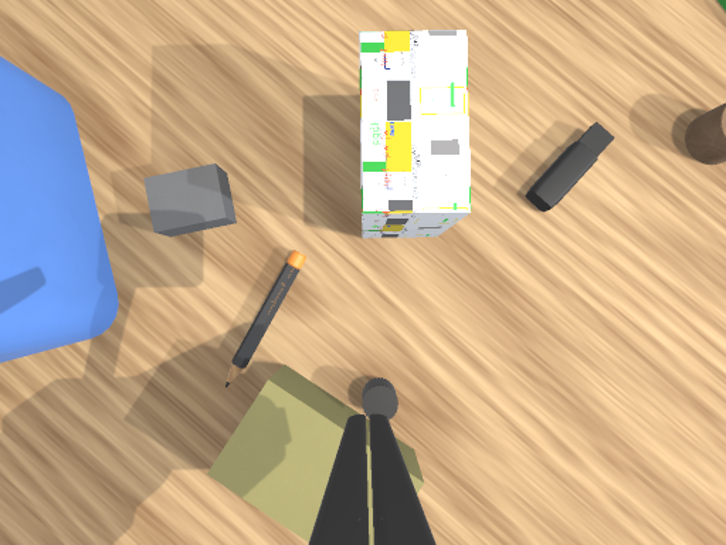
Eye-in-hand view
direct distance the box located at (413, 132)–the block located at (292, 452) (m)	0.17
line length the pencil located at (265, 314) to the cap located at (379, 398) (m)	0.08
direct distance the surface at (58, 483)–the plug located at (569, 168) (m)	0.37
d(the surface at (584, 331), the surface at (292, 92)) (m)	0.24
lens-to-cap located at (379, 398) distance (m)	0.22
